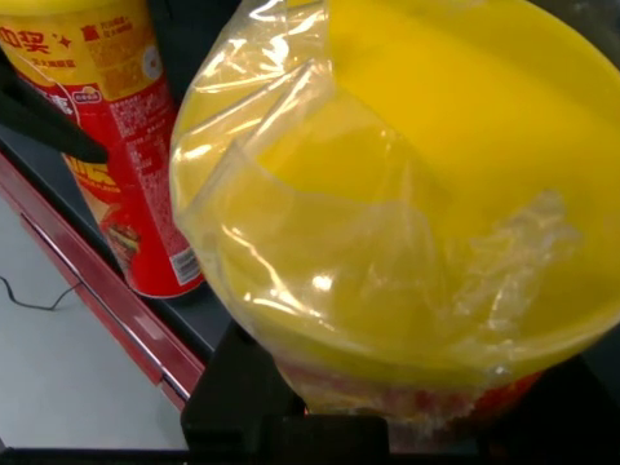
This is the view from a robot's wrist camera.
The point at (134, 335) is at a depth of 0.33 meters.
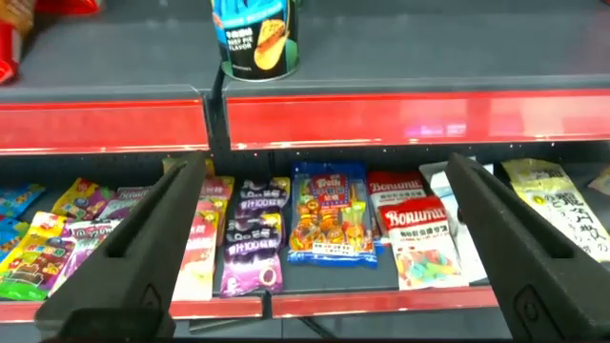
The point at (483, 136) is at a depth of 0.25 meters.
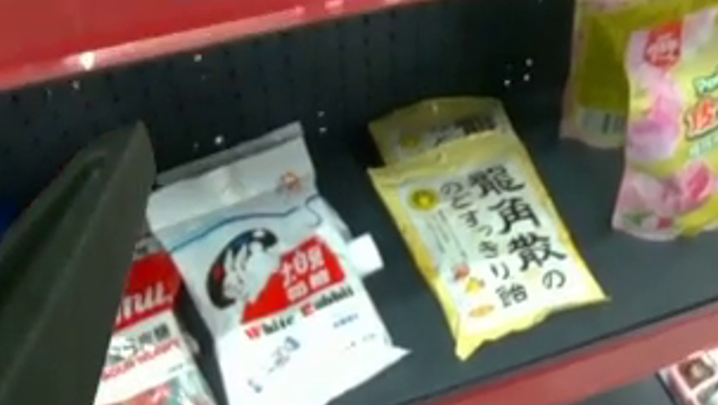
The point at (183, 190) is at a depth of 0.63 meters.
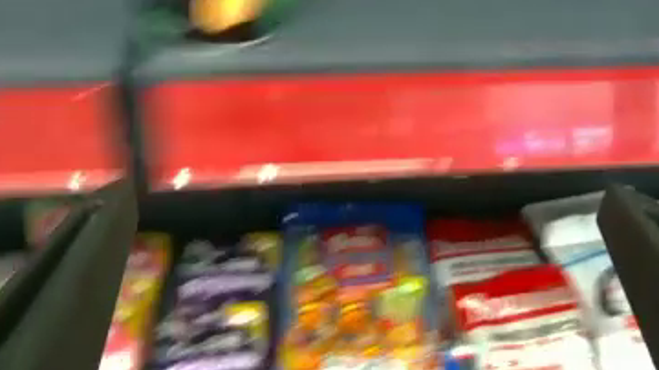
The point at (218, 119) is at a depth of 0.24 meters.
